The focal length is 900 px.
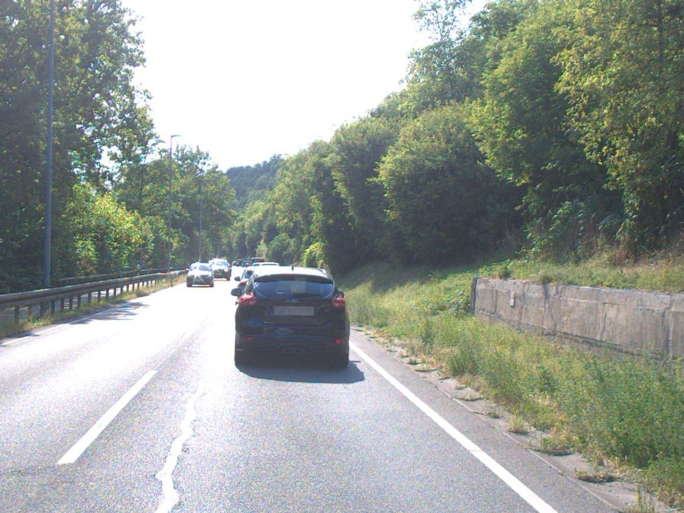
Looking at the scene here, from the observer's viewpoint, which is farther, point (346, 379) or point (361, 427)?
point (346, 379)

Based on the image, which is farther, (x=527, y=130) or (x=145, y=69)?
(x=145, y=69)

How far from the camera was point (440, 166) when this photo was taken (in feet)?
103

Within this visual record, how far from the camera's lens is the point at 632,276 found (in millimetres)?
14729

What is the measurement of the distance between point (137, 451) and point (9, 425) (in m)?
1.79

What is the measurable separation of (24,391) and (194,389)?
1.99 meters

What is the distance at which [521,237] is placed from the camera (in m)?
27.8

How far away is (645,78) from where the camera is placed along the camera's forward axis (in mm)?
14986

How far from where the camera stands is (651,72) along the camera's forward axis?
1513 centimetres

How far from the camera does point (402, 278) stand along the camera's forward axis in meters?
34.8

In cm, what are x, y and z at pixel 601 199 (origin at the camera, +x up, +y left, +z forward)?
(120, -569, 2036)

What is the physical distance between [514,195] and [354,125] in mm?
23429

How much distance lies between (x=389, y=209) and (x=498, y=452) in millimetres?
30230

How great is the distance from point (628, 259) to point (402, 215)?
17791 mm

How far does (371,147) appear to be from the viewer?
135 ft

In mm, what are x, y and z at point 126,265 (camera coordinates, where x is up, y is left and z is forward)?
(-587, 14305, 59158)

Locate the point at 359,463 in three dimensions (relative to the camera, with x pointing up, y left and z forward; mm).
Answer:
(-1529, -131, 7030)

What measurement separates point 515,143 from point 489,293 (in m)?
6.26

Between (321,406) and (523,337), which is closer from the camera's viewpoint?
(321,406)

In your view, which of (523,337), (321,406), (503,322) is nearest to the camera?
(321,406)

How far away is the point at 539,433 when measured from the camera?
27.0 ft

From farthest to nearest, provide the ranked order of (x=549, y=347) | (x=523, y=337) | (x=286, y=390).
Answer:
1. (x=523, y=337)
2. (x=549, y=347)
3. (x=286, y=390)

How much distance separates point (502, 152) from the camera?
24306mm
